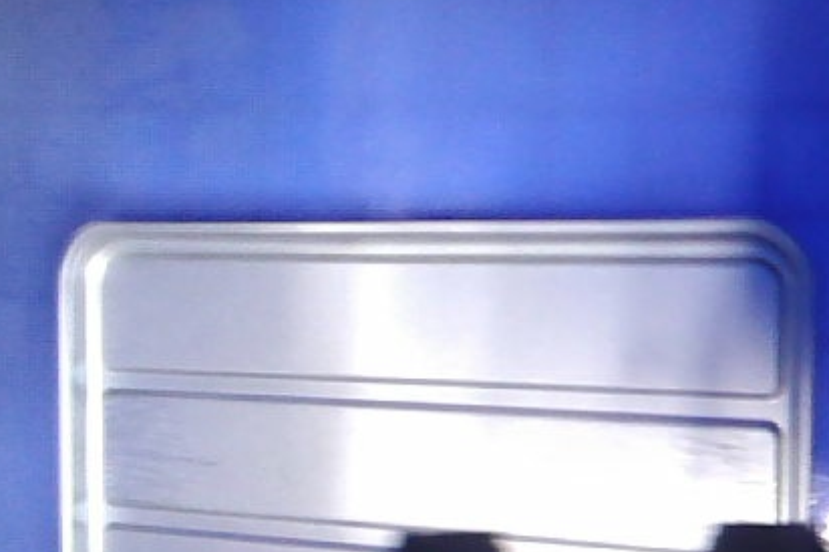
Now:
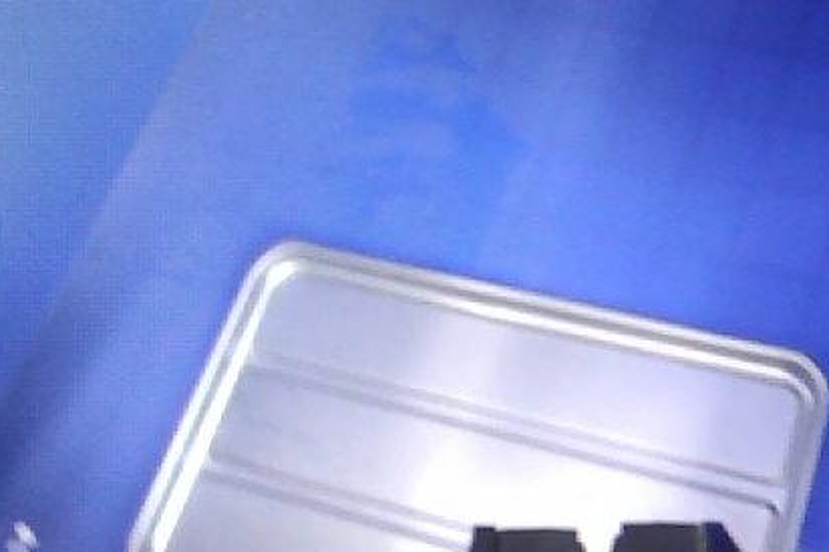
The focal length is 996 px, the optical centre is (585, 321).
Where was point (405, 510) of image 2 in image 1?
[347, 524]
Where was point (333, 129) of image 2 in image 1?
[94, 46]
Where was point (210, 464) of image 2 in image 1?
[113, 514]
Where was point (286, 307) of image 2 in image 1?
[122, 304]
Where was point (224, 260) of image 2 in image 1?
[33, 261]
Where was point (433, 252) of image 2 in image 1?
[274, 187]
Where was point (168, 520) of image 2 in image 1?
out of view
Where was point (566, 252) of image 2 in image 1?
[436, 146]
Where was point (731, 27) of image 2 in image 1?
out of view
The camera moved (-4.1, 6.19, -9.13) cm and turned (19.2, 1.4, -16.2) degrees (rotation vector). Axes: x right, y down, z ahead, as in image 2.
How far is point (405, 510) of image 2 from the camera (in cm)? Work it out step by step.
Match in image 1: (347, 524)
Lens distortion: small
With the camera's turn undone = (347, 524) rotated by (-19.2, -1.4, 16.2) degrees = (185, 816)
Disparity in y = 816 − 510 = 306 px
Pixels from centre = 816 − 321 = 495 px
Depth = (focal length × move down − pixels from centre × move ahead) ÷ disparity = (996 × 6.19 − 495 × (-9.13)) ÷ 306 = (6165.24 − (-4519.35)) ÷ 306 = 10684.59 ÷ 306 = 34.9 cm
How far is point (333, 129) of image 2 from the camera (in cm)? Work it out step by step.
Match in image 1: (94, 46)
Lens distortion: small
With the camera's turn undone = (94, 46) rotated by (-19.2, -1.4, 16.2) degrees = (138, 258)
Disparity in x = 138 − 333 = -195 px
Pixels from centre = 138 − 585 = -447 px
Depth = (focal length × move right − pixels from centre × move ahead) ÷ disparity = (996 × (-4.1) − (-447) × (-9.13)) ÷ (-195) = (-4083.6 − 4081.11) ÷ (-195) = -8164.71 ÷ (-195) = 41.9 cm
